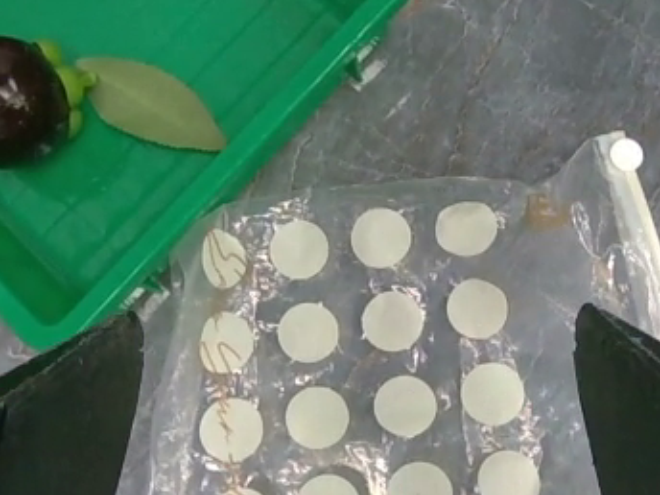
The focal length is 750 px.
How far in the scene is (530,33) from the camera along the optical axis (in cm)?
39.2

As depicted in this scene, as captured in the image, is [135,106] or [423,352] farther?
[135,106]

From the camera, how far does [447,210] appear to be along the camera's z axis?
36.5 centimetres

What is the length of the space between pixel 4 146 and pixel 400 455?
241mm

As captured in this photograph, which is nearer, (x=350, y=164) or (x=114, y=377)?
(x=114, y=377)

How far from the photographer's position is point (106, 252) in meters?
0.398

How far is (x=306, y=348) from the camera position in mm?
378

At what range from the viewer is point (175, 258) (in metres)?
0.391

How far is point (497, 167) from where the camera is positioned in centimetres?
38.2

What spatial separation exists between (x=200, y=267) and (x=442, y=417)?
142mm

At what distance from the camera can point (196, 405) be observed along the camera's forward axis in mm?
380

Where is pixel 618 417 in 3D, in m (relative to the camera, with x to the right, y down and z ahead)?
(0.047, 0.028, 0.121)

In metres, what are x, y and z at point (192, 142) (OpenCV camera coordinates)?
(-0.072, -0.055, 0.400)

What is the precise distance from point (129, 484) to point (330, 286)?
0.459 ft

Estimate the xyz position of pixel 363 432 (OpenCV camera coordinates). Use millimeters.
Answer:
(17, 90, 366)

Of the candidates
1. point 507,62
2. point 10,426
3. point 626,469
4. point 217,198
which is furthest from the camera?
point 507,62

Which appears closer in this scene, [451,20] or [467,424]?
[467,424]

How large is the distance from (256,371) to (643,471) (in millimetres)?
283

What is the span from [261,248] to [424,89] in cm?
12.0

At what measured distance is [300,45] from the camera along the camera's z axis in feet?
1.329

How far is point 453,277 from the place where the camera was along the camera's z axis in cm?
37.0

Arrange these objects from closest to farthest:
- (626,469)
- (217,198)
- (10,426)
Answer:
(10,426), (626,469), (217,198)

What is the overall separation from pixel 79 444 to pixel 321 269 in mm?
267
